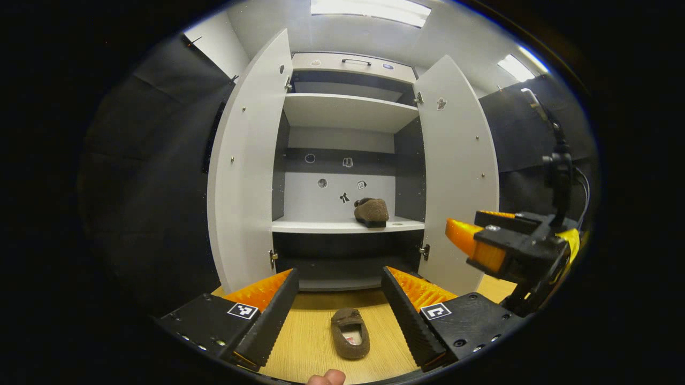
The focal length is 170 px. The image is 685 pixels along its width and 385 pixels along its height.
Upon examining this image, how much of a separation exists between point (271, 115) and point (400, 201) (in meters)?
0.58

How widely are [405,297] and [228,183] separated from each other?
250 mm

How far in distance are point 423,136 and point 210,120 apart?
1124 millimetres

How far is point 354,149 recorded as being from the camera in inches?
29.25

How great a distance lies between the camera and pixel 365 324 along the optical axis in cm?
34.3

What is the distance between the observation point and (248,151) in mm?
264

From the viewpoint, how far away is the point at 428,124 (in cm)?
45.6

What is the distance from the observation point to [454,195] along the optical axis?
353mm

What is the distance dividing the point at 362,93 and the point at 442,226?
2.219 ft

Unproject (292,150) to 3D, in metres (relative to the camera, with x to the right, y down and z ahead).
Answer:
(-0.217, -0.224, 0.707)

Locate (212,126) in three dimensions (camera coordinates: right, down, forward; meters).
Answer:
(-0.792, -0.478, 0.748)

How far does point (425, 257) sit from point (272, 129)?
58.3 centimetres

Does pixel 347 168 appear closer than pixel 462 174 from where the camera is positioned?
No

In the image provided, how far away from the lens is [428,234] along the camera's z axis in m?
0.44

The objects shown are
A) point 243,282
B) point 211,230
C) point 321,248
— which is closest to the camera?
point 211,230

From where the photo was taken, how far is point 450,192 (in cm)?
36.5

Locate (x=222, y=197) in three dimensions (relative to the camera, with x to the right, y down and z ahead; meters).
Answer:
(-0.157, 0.003, 0.186)

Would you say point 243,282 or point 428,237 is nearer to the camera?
point 243,282

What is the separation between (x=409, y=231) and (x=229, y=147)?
583mm

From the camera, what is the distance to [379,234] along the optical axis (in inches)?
28.13

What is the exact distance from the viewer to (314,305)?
0.45 m

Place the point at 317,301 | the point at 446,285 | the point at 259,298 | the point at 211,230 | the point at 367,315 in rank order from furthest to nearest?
the point at 317,301 > the point at 367,315 > the point at 446,285 > the point at 211,230 > the point at 259,298

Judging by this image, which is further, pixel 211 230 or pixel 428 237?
pixel 428 237
